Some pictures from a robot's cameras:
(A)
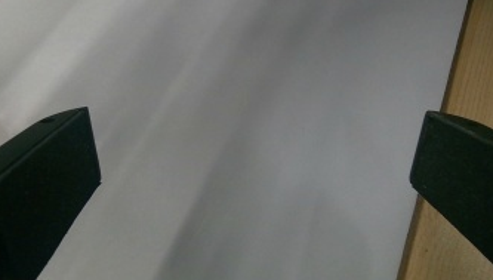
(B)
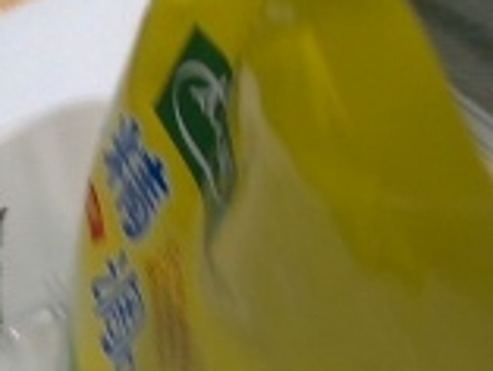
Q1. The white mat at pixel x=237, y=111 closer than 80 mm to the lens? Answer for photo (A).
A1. no

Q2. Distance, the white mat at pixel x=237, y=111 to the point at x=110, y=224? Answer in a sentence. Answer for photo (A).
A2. It comes to 74 mm.

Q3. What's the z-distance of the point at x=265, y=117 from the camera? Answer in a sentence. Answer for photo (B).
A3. Its depth is about 82 mm.

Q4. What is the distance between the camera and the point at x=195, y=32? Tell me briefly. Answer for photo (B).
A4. 105 mm or so.

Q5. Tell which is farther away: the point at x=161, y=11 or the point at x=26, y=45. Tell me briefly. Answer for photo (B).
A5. the point at x=26, y=45

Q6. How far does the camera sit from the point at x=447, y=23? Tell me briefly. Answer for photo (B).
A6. Maybe 1462 mm.

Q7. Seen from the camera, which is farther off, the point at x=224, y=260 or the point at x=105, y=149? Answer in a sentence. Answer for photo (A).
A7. The point at x=105, y=149 lies farther out.

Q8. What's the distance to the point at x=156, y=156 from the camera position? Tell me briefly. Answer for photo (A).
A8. 145 mm or so.

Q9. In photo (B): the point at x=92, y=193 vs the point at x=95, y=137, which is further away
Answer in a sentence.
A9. The point at x=95, y=137 is the more distant one.

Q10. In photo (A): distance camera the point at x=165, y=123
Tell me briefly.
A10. Around 153 mm.

